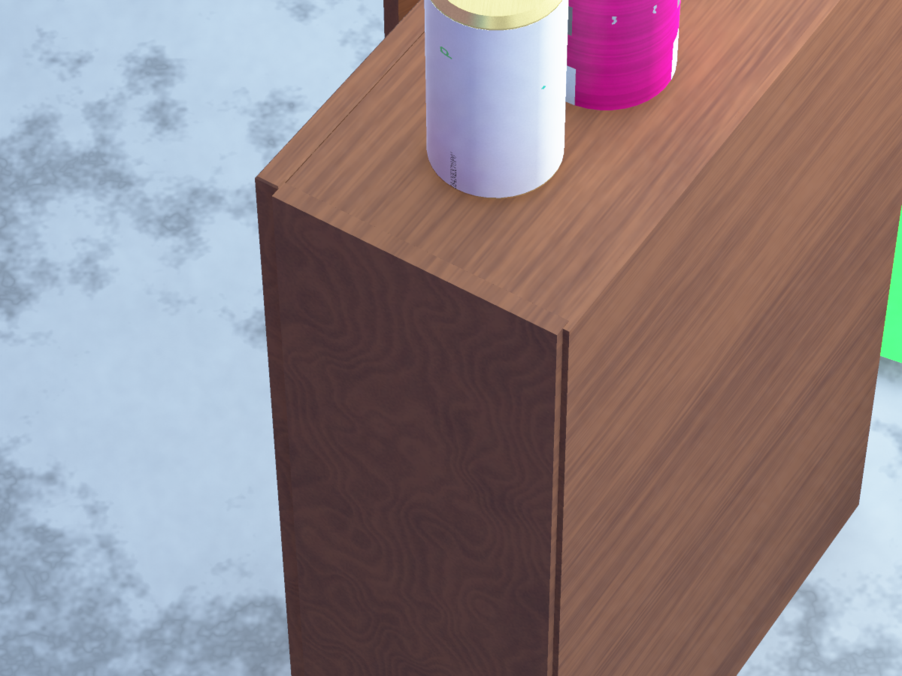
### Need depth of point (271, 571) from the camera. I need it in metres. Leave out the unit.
2.2

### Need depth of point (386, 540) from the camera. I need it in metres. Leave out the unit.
1.8

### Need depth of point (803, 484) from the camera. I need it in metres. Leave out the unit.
2.1

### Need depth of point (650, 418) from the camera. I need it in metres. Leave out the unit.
1.7

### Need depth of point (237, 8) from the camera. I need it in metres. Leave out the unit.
2.5

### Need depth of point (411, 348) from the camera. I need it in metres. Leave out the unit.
1.7

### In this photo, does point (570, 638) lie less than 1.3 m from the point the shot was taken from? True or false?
false

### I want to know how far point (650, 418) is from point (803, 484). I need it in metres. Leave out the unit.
0.3

